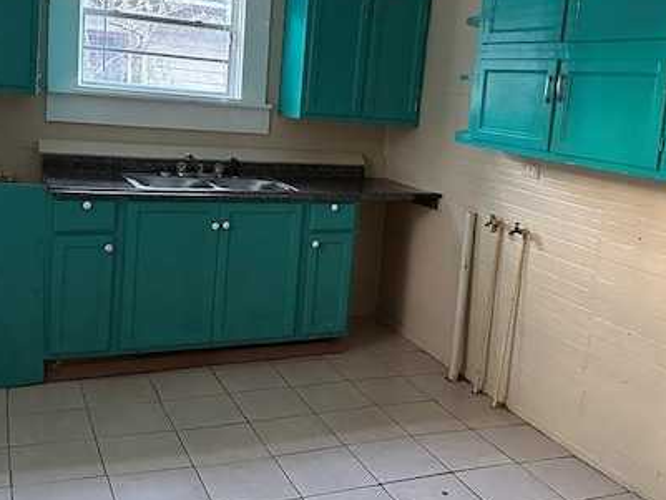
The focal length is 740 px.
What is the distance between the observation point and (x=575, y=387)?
325 cm

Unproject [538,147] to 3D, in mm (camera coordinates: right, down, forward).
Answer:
(856, -429, 3066)

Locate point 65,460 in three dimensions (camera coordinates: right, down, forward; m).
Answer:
(-0.99, 0.78, 2.83)

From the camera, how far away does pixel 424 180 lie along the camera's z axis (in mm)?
4284

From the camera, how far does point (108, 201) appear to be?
339 cm

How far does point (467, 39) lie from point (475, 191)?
2.66 feet

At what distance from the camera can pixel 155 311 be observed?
3.61 m

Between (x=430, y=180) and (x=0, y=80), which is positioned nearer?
(x=0, y=80)

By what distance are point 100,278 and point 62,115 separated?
0.91m

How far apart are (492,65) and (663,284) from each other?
48.0 inches

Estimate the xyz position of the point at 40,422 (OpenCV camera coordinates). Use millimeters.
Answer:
(-1192, 700, 3105)

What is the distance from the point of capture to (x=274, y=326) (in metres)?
3.91

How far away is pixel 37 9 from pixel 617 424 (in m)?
3.08

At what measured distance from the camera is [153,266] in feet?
11.7

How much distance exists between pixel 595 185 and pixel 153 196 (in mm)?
1959

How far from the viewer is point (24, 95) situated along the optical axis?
3591 mm

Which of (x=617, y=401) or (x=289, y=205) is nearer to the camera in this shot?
(x=617, y=401)

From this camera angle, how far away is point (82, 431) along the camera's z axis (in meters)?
3.07

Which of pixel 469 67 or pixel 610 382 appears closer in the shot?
pixel 610 382

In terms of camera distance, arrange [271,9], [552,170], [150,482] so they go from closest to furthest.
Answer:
[150,482] → [552,170] → [271,9]

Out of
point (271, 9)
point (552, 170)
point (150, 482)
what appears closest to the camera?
point (150, 482)

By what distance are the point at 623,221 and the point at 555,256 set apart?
1.37ft

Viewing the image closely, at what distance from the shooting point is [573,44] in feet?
9.41
